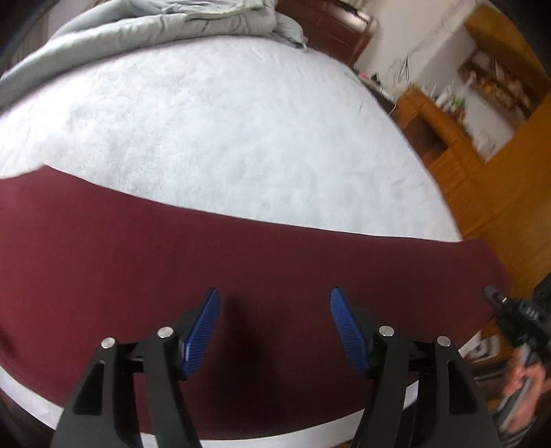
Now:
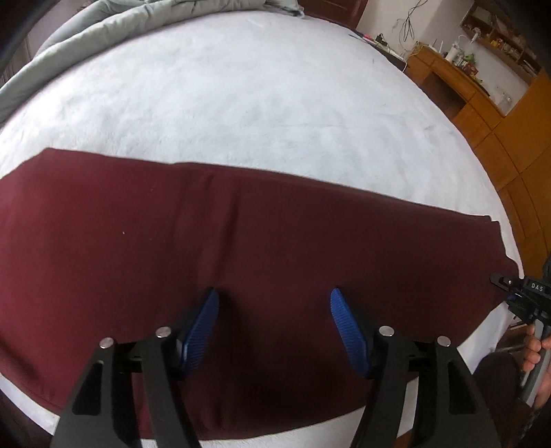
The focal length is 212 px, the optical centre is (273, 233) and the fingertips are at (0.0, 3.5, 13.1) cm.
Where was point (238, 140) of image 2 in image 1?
[224, 196]
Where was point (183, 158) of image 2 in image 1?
[179, 207]
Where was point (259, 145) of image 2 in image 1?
[239, 205]
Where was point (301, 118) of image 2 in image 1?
[277, 178]
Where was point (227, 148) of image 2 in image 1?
[215, 204]
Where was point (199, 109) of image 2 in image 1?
[194, 157]
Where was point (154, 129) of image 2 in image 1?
[156, 171]
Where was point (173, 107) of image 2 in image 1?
[173, 149]
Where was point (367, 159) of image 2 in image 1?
[328, 221]
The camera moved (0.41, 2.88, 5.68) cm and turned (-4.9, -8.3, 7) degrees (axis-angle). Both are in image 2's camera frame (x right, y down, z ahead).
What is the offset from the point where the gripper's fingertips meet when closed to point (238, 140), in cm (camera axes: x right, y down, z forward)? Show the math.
In image 1: (224, 196)
Lens distortion: too large to triangulate
Estimated depth ≈ 18.2 cm
Right of the camera ≈ -3.3 cm
Down from the camera ≈ -8.7 cm
Offset = (right, down, depth) − fingertips = (-3.3, -8.7, 18.2) − (0.0, 3.5, 13.1) = (-3.3, -12.2, 5.1) cm
Between the fingers? no
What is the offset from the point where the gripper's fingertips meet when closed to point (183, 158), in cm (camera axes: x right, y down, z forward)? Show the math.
In image 1: (179, 207)
Lens distortion: too large to triangulate
Estimated depth ≈ 16.1 cm
Right of the camera ≈ -7.7 cm
Down from the camera ≈ -6.4 cm
Offset = (right, down, depth) − fingertips = (-7.7, -6.4, 16.1) − (0.0, 3.5, 13.1) = (-7.7, -9.9, 3.0) cm
Between the fingers? no
